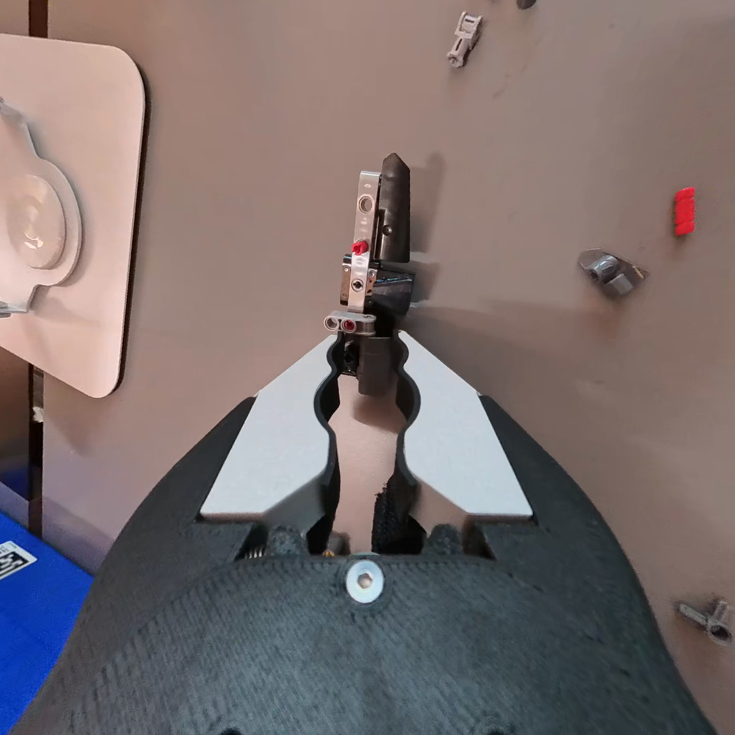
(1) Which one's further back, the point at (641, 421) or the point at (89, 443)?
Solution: point at (89, 443)
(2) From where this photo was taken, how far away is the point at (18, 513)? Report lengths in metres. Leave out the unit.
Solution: 0.307
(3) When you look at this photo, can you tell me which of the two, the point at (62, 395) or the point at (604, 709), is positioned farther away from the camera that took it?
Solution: point at (62, 395)
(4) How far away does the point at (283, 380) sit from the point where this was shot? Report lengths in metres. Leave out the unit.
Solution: 0.101
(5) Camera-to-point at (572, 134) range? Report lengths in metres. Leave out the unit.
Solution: 0.122
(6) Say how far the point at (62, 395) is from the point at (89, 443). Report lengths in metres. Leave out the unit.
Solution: 0.046
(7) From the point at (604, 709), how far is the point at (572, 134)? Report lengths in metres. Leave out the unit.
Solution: 0.166
